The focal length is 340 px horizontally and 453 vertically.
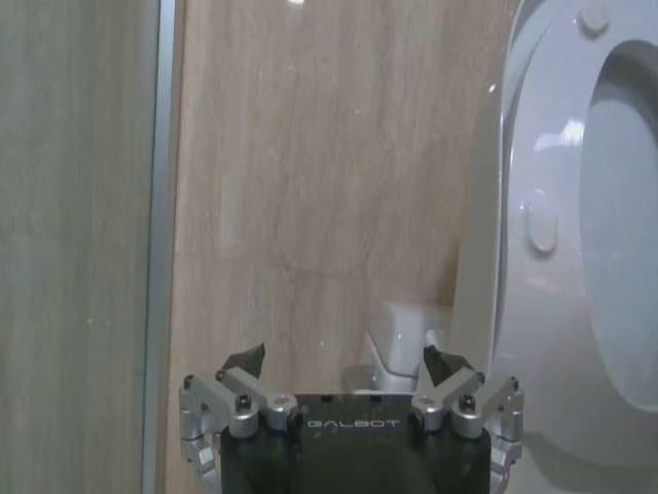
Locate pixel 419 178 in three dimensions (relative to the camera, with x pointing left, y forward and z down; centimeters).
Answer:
(-17.4, 66.3, -10.9)

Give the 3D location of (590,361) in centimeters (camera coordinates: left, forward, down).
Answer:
(-25.1, 32.2, 8.0)

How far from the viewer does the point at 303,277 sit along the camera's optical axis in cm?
63.5

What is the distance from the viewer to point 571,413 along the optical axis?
32.7 cm

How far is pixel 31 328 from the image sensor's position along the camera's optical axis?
579 millimetres

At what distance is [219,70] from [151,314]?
338 millimetres

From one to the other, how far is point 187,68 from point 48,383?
0.48 m

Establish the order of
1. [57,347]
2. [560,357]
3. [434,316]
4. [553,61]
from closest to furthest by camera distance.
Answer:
[560,357] < [553,61] < [434,316] < [57,347]

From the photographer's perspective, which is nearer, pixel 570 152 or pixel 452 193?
pixel 570 152

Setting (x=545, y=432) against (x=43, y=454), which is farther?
(x=43, y=454)

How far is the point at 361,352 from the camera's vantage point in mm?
656

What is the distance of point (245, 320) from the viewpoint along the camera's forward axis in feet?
2.03

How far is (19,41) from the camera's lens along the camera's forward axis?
0.55m

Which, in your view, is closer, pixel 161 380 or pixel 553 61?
pixel 553 61

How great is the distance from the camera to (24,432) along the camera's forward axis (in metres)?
0.58

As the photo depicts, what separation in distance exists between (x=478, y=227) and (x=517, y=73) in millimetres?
140

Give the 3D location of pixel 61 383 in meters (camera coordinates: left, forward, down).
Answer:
(0.475, 0.587, 0.173)

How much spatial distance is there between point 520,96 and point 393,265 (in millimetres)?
355

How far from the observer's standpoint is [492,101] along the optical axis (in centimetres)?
36.4

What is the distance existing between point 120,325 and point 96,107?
0.28 meters

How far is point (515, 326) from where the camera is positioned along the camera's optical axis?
318mm

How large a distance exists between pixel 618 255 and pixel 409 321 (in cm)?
26.4

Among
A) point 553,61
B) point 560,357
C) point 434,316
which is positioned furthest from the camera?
point 434,316
